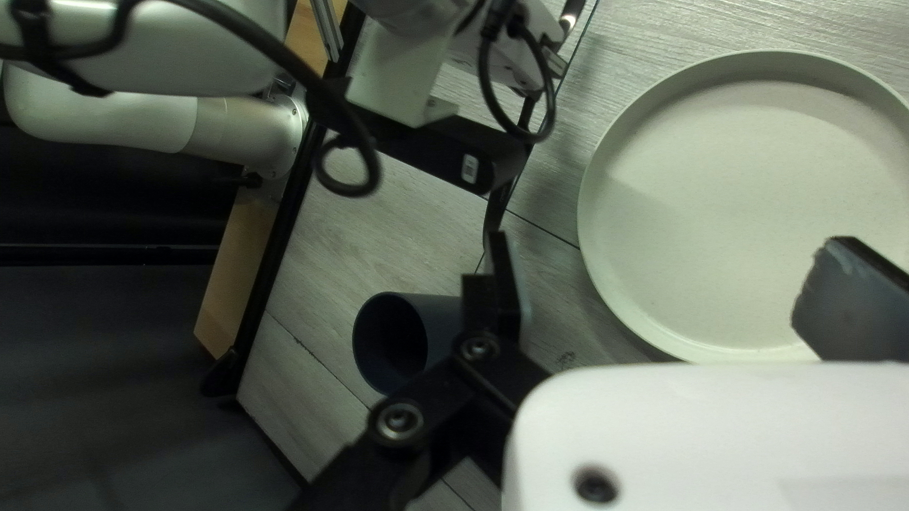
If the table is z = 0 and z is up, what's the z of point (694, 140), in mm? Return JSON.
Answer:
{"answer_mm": 0}
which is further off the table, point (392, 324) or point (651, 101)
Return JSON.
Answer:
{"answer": "point (392, 324)"}
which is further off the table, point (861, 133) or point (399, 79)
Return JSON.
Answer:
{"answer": "point (399, 79)"}
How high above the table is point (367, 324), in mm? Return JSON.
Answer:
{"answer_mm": 136}
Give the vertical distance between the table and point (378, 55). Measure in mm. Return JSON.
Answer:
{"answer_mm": 247}
